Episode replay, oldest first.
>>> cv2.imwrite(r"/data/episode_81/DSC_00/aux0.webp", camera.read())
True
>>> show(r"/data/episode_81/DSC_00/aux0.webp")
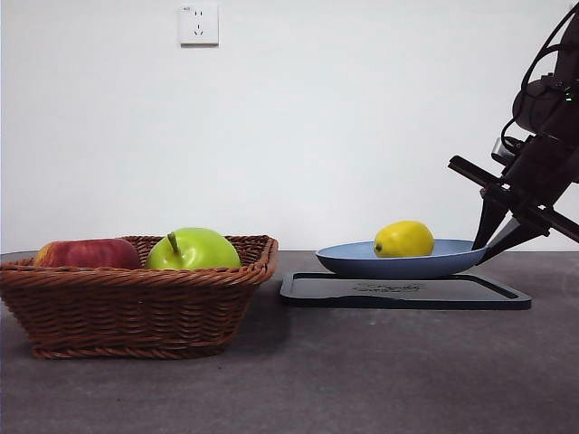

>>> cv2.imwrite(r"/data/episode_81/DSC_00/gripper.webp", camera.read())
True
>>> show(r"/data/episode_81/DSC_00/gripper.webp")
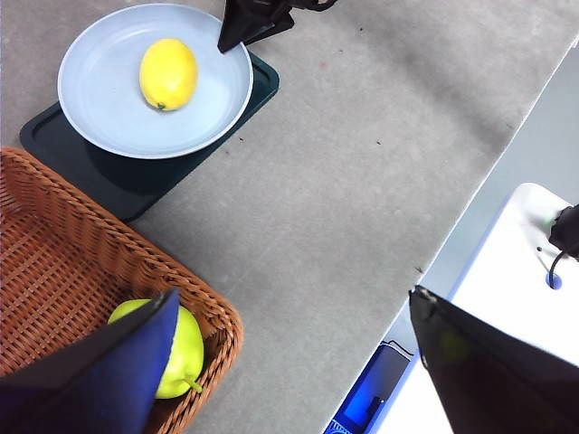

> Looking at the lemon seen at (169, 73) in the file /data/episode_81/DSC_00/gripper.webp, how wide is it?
6.1 cm.
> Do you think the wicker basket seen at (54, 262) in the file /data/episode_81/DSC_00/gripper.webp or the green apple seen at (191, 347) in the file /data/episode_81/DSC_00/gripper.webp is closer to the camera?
The green apple.
